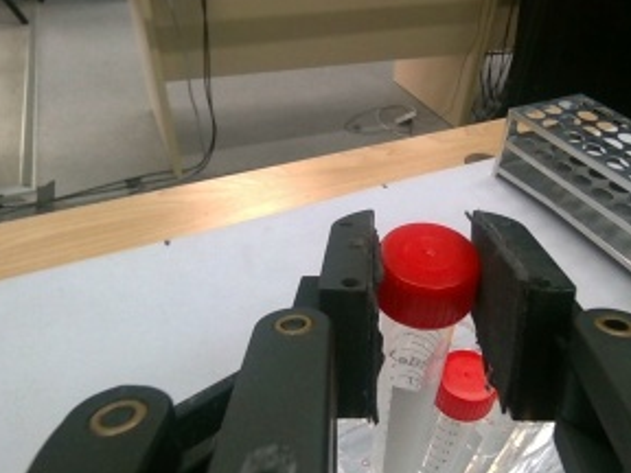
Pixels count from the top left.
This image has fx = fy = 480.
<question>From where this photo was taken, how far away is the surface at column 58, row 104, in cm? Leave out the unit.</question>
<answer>212.5</answer>
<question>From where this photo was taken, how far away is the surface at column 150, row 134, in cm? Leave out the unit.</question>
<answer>194.8</answer>
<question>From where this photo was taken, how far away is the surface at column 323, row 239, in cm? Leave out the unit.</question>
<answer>39.1</answer>
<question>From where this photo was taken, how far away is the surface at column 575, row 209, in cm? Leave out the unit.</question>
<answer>39.4</answer>
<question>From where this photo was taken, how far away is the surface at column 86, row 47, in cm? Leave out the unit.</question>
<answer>266.6</answer>
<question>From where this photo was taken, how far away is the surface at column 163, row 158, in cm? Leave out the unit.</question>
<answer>181.6</answer>
